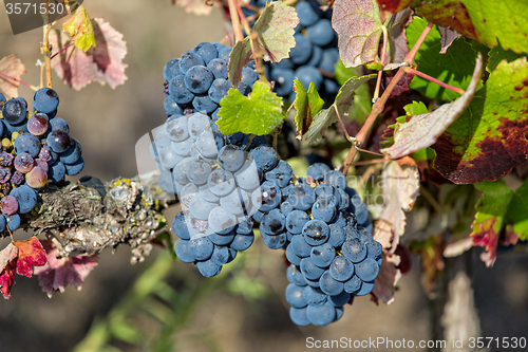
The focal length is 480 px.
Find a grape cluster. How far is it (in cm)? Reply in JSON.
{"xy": [201, 79], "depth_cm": 25.7}
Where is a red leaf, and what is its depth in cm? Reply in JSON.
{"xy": [92, 58], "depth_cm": 33.3}
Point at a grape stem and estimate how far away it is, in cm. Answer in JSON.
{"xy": [382, 102], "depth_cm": 25.1}
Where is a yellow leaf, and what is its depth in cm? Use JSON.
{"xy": [80, 29], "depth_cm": 28.6}
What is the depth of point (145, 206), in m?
0.31
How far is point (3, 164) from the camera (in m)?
0.26
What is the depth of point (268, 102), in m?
0.24
